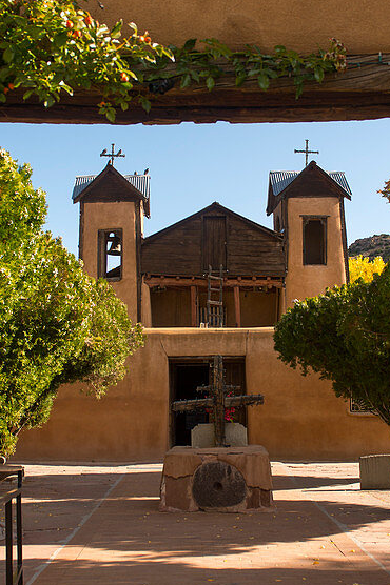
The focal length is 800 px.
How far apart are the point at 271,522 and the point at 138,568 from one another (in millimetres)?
3396

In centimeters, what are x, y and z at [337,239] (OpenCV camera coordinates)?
(530, -196, 2951)

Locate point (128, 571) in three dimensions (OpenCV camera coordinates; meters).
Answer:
(-0.65, 2.74, 7.69)

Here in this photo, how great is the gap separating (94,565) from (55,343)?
247 inches

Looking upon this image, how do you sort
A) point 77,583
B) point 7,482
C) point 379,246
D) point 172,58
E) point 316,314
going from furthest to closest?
point 379,246
point 316,314
point 7,482
point 77,583
point 172,58

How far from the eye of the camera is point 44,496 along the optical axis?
555 inches

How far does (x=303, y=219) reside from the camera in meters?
29.9

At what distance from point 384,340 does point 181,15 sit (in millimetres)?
9234

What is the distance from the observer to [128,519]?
11153mm

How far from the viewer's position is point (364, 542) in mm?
9262

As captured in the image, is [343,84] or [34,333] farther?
[34,333]

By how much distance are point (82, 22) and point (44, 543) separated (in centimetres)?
725

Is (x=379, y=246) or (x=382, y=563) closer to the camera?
(x=382, y=563)

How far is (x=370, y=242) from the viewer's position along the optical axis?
212 ft

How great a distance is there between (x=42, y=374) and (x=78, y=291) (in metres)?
2.04

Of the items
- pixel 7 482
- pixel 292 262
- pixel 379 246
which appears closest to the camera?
pixel 7 482

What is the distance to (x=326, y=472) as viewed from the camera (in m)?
18.3

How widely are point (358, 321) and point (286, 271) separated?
16.9 meters

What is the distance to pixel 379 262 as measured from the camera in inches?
1491

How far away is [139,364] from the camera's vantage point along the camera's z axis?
2203 cm

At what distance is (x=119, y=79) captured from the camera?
3630 millimetres

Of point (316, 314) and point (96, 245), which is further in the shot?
point (96, 245)

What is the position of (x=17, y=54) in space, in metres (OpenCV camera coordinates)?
(-0.74, -0.99, 3.37)
